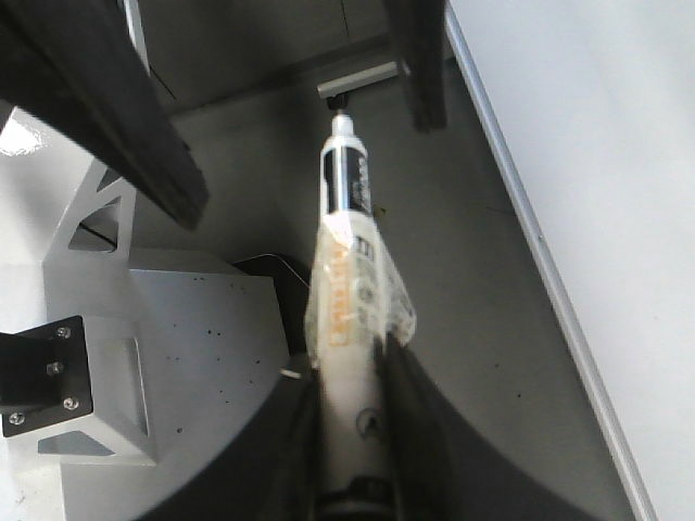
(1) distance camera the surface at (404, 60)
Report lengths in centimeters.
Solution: 12.3
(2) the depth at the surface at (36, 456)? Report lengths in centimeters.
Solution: 45.3
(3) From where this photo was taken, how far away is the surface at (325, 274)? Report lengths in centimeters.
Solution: 13.0
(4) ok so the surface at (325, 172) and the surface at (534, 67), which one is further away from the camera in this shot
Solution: surface at (534, 67)
